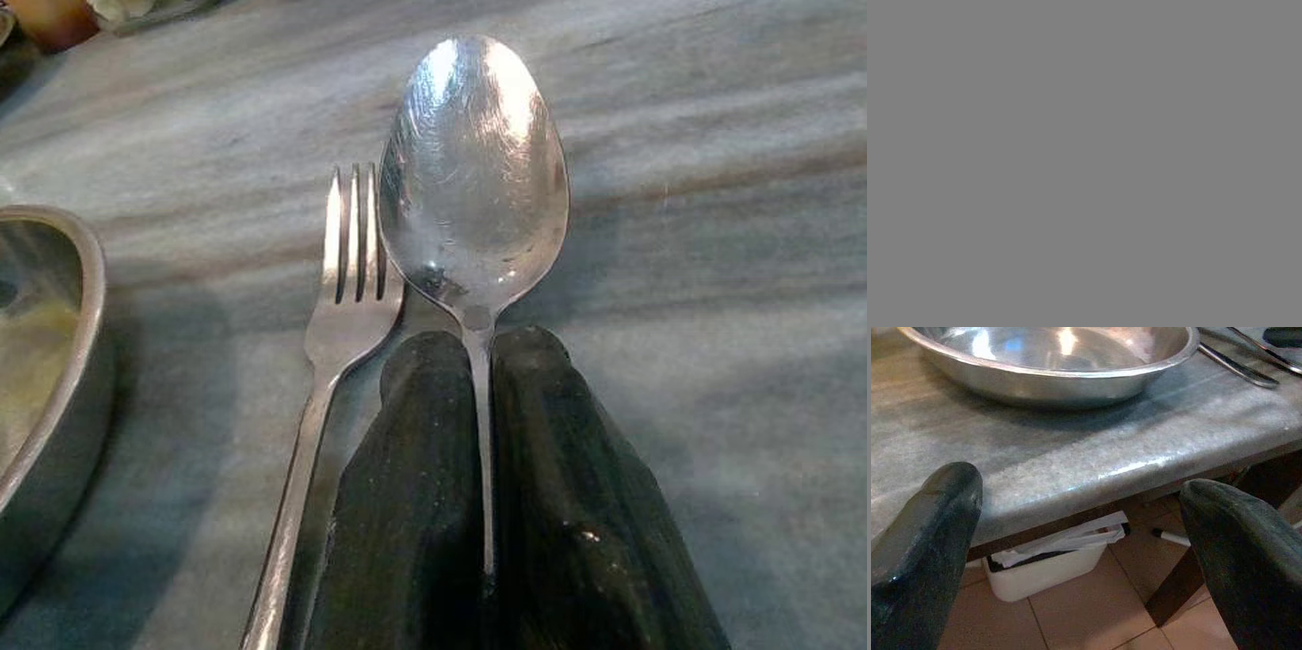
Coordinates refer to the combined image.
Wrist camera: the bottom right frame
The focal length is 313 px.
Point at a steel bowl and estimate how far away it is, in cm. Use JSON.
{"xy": [1041, 343], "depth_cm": 20.0}
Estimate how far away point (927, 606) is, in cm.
6.4
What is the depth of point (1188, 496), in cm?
9.4
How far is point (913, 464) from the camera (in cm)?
11.6
